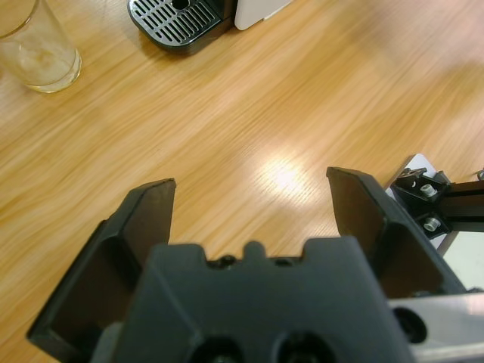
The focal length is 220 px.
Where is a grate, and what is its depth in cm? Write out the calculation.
Position in the image: (174, 26)
Edge pixels: (138, 22), (216, 22)
Apparent span = 216 - 138 = 78 px
Actual span ~ 8.1 cm
Distance from the camera = focal length * actual span / apparent span = 220 * 8.1 / 78 = 22.8 cm
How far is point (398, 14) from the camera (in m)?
0.333
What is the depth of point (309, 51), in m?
0.295
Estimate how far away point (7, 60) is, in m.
0.171
